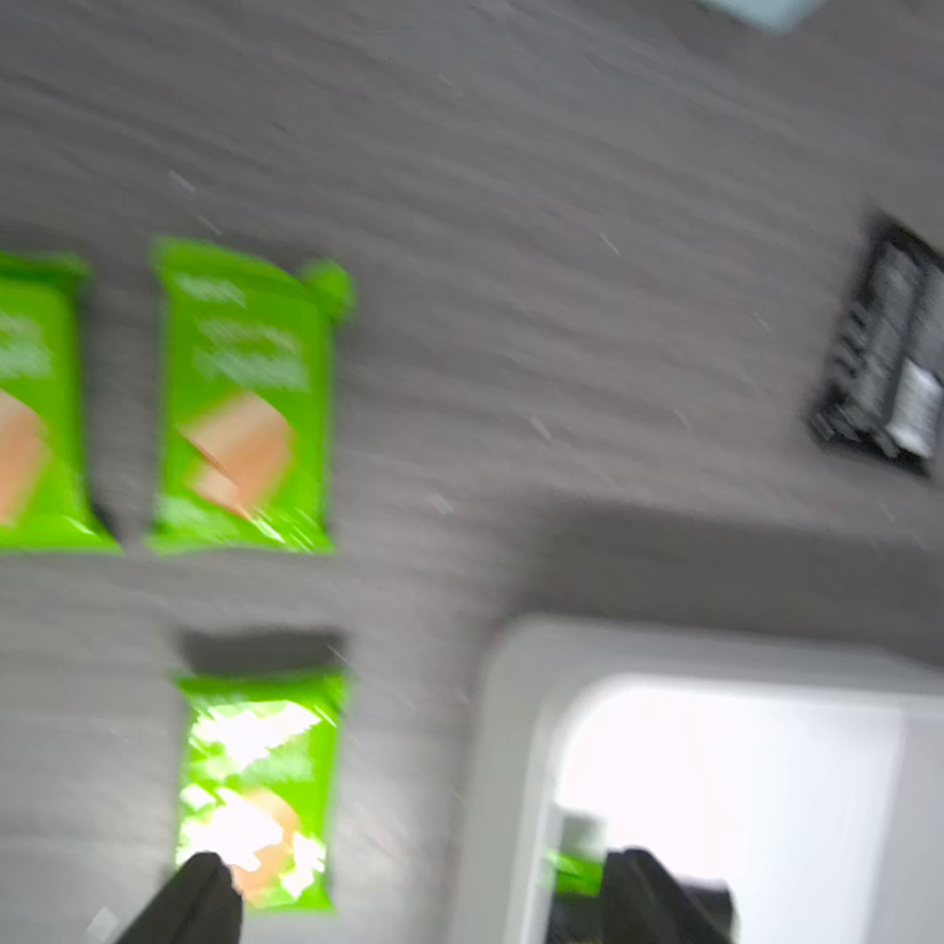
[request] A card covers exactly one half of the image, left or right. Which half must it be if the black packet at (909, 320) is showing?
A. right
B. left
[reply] B
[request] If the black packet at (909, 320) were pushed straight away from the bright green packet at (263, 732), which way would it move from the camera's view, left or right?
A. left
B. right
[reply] B
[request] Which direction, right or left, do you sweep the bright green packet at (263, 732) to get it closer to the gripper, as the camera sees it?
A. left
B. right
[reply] B
